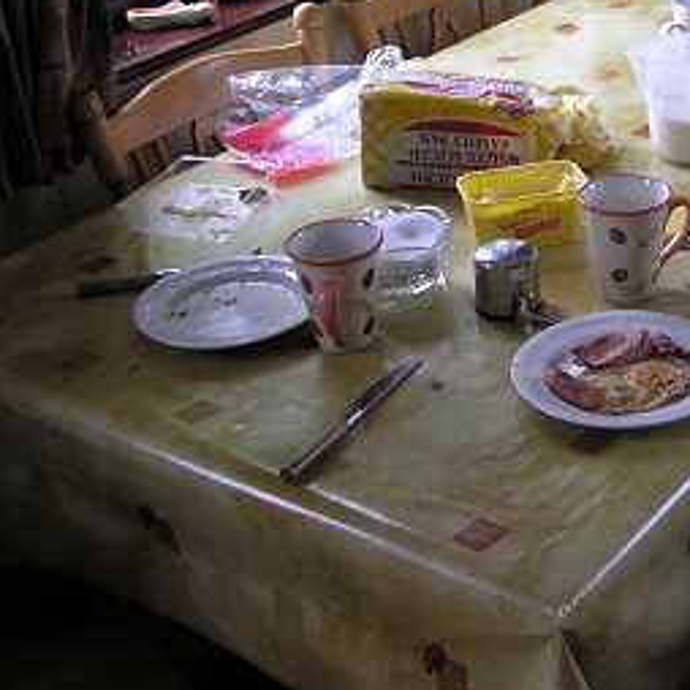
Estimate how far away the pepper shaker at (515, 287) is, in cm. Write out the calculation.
Edge pixels: (510, 238), (510, 324)
Real span across the view ≈ 8.1 cm
Apparent span = 324 - 238 = 86 px
Focal length ≈ 1270 px
Distance from the camera = focal length · real span / apparent span = 1270 · 8.1 / 86 = 119.6 cm
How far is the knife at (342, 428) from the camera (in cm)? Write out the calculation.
Edge pixels: (287, 481), (417, 358)
Real span across the view ≈ 14.9 cm
Apparent span = √((417 - 287)² + (481 - 358)²) = 179 px
Distance from the camera = focal length · real span / apparent span = 1270 · 14.9 / 179 = 105.7 cm
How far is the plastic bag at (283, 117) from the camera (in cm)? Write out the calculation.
Edge pixels: (222, 125), (360, 125)
Real span across the view ≈ 17.8 cm
Apparent span = 360 - 222 = 138 px
Distance from the camera = focal length · real span / apparent span = 1270 · 17.8 / 138 = 163.8 cm
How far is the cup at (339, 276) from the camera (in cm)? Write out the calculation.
Edge pixels: (333, 217), (333, 352)
Real span across the view ≈ 12.2 cm
Apparent span = 352 - 217 = 135 px
Distance from the camera = focal length · real span / apparent span = 1270 · 12.2 / 135 = 114.8 cm
